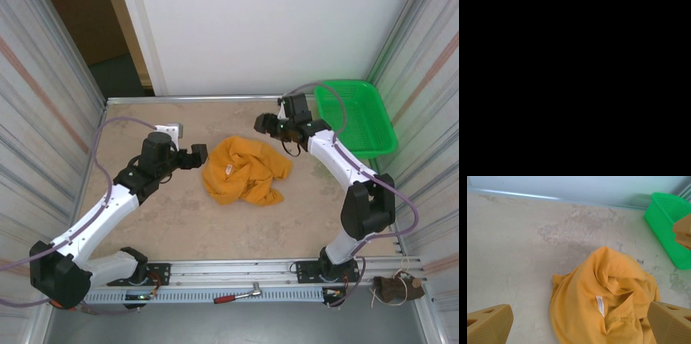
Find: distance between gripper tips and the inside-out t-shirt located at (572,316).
~191 mm.
